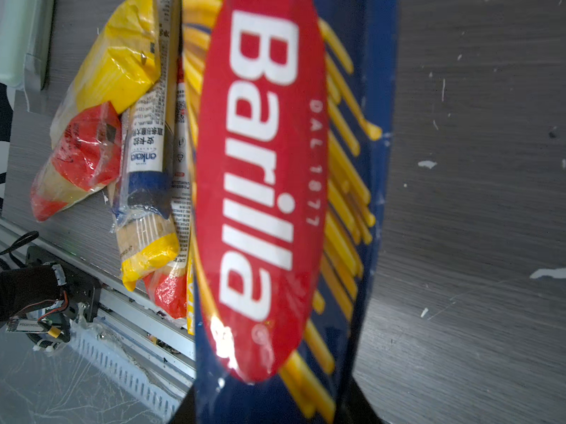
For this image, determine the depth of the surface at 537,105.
17.8 cm
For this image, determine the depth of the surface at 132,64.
21.3 cm
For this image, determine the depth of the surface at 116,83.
22.6 cm
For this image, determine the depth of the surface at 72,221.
37.9 cm
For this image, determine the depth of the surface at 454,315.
19.2 cm
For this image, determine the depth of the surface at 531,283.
17.7 cm
